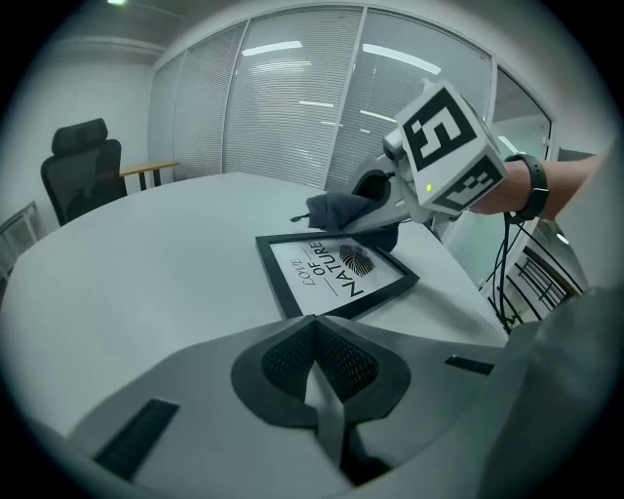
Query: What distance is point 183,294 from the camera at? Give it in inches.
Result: Estimated at 4.3 inches.
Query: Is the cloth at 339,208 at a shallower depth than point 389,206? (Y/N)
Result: N
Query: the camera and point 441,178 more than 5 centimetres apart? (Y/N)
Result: Y
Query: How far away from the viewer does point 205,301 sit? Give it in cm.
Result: That's 11.2 centimetres.
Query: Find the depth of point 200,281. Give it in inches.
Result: Its depth is about 5.0 inches.
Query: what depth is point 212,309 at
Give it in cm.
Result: 10.8 centimetres from the camera.
